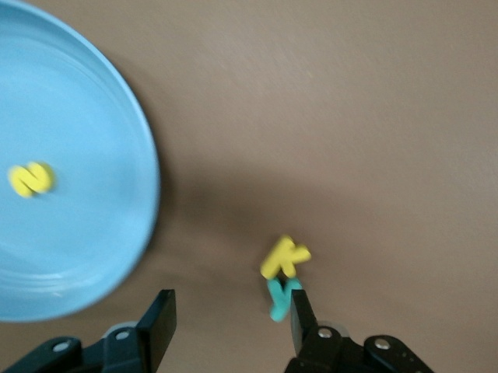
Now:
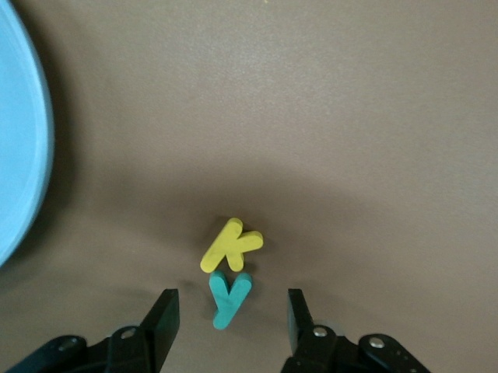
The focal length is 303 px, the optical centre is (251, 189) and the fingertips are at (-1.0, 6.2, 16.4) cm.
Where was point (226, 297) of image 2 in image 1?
[281, 296]
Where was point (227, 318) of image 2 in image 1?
[283, 313]
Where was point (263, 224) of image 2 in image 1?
[308, 239]
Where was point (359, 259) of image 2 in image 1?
[382, 262]
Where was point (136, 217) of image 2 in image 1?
[211, 236]
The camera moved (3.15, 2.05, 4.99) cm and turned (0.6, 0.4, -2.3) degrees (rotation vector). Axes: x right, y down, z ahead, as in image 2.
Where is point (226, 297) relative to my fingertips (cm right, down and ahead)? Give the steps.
In image 1: (281, 296)
Lens distortion: small
With the camera's turn undone = (281, 296) rotated by (-0.6, -0.4, 2.3) degrees = (275, 301)
Shift in x = 275 − 226 = 49 px
Pixels from centre = 275 − 251 = 24 px
Depth = (focal length × move right − pixels from centre × move ahead) / shift = (303 × 3.15 − 24 × 4.99) / 49 = (954.45 − 119.76) / 49 = 834.69 / 49 = 17.0 cm
Right of the camera = (x − centre x) × depth / focal length = (226 − 251) × 17.0 / 303 = -1.4 cm
Down from the camera = (y − centre y) × depth / focal length = (297 − 189) × 17.0 / 303 = 6.1 cm
Offset = (right, down, depth) − fingertips = (-1.4, 6.1, 17.0) − (-1.0, 6.2, 16.4) = (-0.4, -0.1, 0.6) cm
Would closing now pinch that exact spot? maybe
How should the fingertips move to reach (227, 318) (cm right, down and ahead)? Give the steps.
In image 1: (283, 313)
Lens distortion: small
With the camera's turn undone = (283, 313) rotated by (-0.6, -0.4, 2.3) degrees = (276, 318)
Shift in x = 276 − 227 = 49 px
Pixels from centre = 276 − 251 = 25 px
Depth = (focal length × move right − pixels from centre × move ahead) / shift = (303 × 3.15 − 25 × 4.99) / 49 = (954.45 − 124.75) / 49 = 829.7 / 49 = 16.9 cm
Right of the camera = (x − centre x) × depth / focal length = (227 − 251) × 16.9 / 303 = -1.3 cm
Down from the camera = (y − centre y) × depth / focal length = (318 − 189) × 16.9 / 303 = 7.2 cm
Offset = (right, down, depth) − fingertips = (-1.3, 7.2, 16.9) − (-1.0, 6.2, 16.4) = (-0.3, 1.0, 0.5) cm
Would closing now pinch that exact spot? maybe
